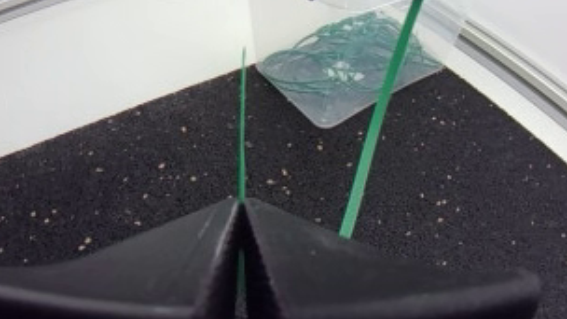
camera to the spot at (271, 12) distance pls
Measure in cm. 41.0
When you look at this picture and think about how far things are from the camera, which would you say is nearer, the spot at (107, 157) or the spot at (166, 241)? spot at (166, 241)
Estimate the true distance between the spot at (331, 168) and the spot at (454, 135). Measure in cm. 16.1
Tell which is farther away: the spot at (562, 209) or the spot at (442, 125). spot at (442, 125)
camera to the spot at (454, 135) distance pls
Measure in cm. 46.6
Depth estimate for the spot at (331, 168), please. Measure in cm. 42.2
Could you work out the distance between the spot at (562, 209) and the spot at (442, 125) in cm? 17.8
